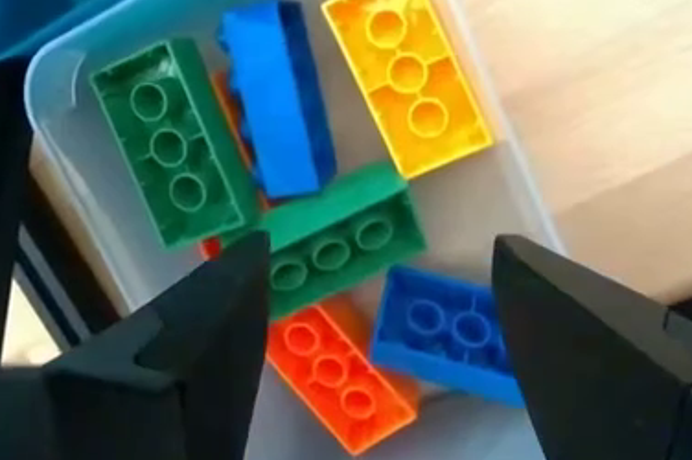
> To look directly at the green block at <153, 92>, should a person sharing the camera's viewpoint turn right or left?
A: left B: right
A
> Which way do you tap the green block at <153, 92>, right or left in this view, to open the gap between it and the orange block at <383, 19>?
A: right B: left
B
